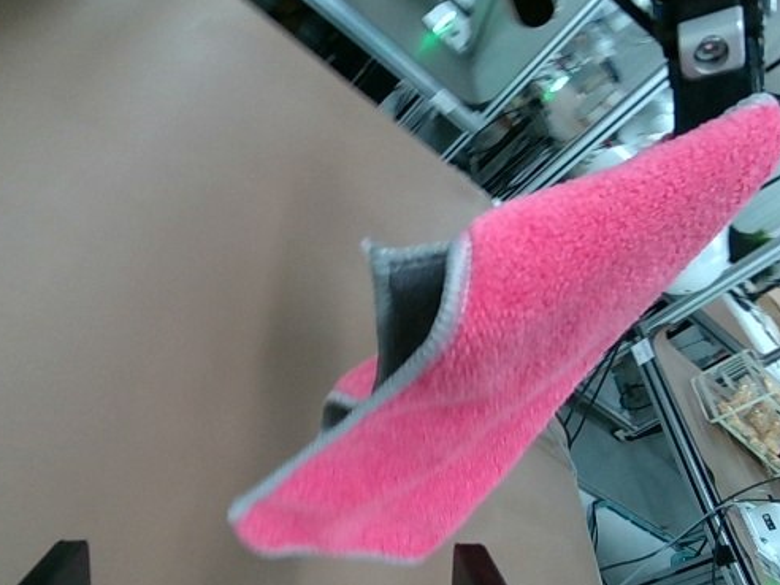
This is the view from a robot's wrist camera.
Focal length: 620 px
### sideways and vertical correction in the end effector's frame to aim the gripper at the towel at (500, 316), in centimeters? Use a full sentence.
The in-plane displacement from the gripper axis to the towel at (500, 316) amounts to 7.7 centimeters to the right and 6.0 centimeters up.

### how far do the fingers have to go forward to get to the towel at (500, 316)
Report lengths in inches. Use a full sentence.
The remaining forward travel before the fingers are even with the towel at (500, 316) is 2.3 inches.

